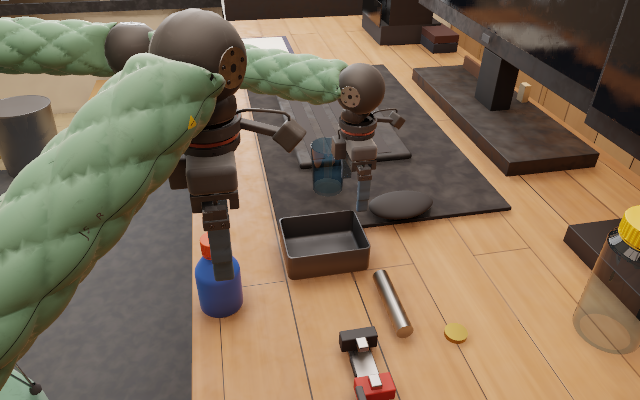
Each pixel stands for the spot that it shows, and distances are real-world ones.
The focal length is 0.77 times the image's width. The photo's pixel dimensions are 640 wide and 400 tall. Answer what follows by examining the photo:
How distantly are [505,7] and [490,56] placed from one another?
156mm

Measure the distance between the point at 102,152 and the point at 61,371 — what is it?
1511 mm

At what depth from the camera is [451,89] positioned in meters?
1.527

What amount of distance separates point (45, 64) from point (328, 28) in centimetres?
143.5

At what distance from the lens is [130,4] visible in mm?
2876

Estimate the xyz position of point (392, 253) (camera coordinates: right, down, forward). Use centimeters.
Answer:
(13.9, 10.2, 95.5)

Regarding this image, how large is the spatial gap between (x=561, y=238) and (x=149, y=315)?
4.578 feet

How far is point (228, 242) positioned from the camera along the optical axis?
501mm

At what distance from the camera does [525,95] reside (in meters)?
1.439

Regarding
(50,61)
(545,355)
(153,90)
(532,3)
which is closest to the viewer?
(153,90)

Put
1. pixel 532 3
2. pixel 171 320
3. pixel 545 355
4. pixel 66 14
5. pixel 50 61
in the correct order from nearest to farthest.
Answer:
pixel 545 355, pixel 50 61, pixel 532 3, pixel 171 320, pixel 66 14

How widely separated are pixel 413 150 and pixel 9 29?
904mm

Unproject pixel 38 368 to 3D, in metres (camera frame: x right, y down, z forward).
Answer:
(-0.905, 0.542, 1.604)

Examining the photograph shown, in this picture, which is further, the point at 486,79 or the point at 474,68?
the point at 474,68

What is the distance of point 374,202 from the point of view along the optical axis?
1.026m

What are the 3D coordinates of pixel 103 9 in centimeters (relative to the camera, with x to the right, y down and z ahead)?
(-124.2, -109.3, 286.2)

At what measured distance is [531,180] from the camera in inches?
46.32

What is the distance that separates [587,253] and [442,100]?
0.696 metres

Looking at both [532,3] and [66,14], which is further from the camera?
[66,14]

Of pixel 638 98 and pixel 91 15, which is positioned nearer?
pixel 638 98

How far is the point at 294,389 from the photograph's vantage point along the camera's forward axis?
0.710 meters

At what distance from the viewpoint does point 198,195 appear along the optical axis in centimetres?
48.3

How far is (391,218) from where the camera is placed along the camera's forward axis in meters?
1.004
